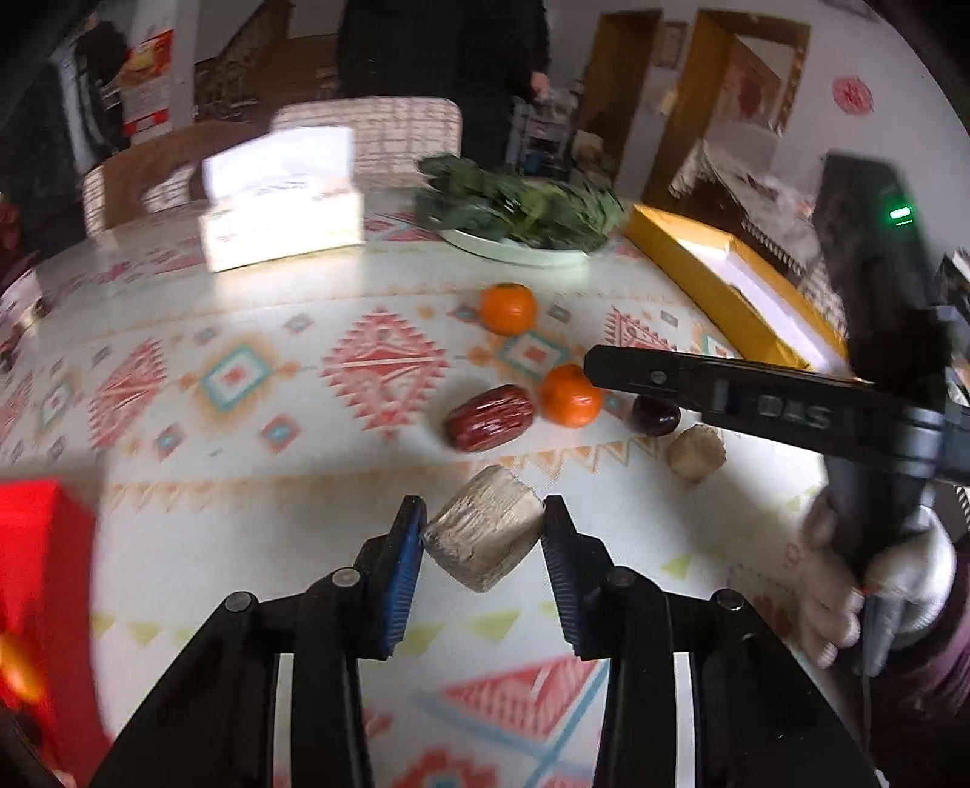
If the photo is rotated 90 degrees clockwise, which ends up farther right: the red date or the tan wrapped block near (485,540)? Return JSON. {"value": "the red date"}
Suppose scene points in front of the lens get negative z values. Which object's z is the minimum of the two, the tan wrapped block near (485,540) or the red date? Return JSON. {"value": "the red date"}
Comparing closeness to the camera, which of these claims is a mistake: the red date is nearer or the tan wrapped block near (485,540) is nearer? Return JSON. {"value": "the red date is nearer"}
